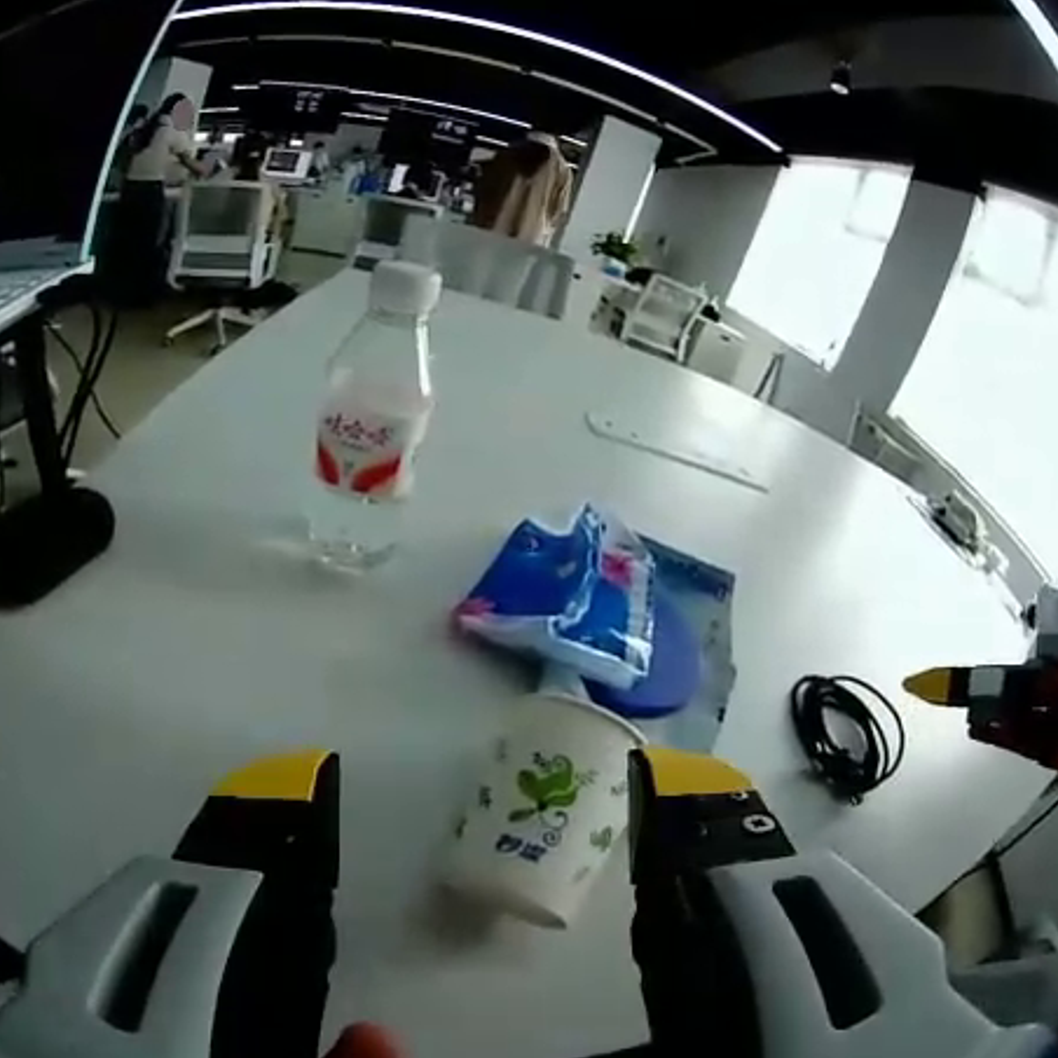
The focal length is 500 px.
To reach the bottle, does the white paper cup need to go left or right, judging by the image?
Answer: left
Quick check: is the bottle more than 3 cm wide? Write 1 for yes and 0 for no.
Answer: 1
Which way, up or down in the image, would the bottle have to slide to end up at the white paper cup?
Answer: down
